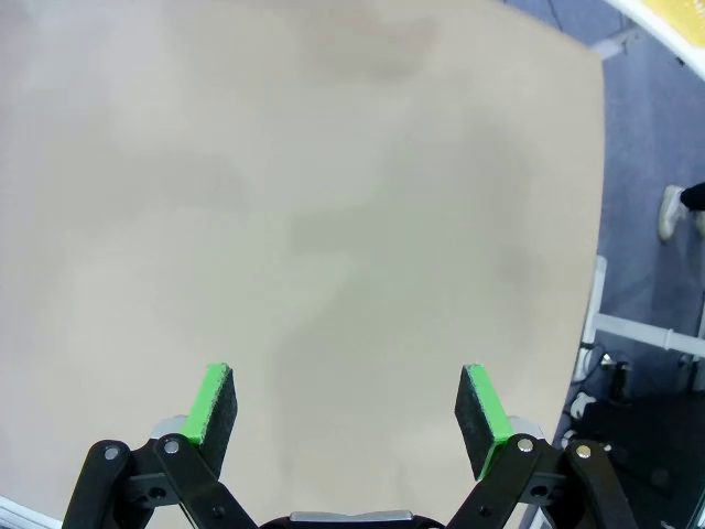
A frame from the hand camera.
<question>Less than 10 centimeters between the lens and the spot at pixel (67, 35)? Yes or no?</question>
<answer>No.</answer>
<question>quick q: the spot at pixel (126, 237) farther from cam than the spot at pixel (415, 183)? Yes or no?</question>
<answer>No.</answer>
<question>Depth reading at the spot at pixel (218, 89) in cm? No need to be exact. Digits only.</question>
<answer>28</answer>
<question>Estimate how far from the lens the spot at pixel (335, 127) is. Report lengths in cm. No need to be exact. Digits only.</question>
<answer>30</answer>
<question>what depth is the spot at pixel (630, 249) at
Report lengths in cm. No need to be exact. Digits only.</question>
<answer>140</answer>
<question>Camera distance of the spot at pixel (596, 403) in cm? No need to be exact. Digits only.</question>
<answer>128</answer>
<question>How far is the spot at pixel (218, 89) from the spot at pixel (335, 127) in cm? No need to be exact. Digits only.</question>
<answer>10</answer>
